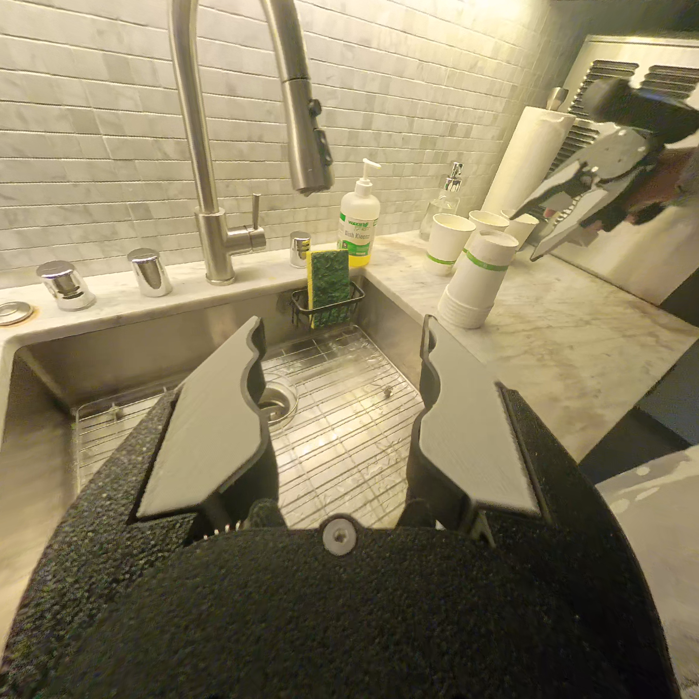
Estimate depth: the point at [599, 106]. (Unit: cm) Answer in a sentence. The range from the camera to the point at [599, 106] is 30 centimeters.
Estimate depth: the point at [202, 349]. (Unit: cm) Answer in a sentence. The range from the camera to the point at [202, 349] is 56 centimeters.
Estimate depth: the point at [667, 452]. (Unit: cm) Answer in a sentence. The range from the camera to the point at [667, 452] is 148 centimeters.
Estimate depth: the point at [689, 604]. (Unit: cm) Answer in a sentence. The range from the camera to the point at [689, 604] is 14 centimeters.
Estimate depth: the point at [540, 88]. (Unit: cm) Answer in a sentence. The range from the camera to the point at [540, 88] is 75 centimeters.
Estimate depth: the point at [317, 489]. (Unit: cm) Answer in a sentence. The range from the camera to the point at [317, 489] is 46 centimeters.
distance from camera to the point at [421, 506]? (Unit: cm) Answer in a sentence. The camera sees the point at [421, 506] at a depth of 6 centimeters.
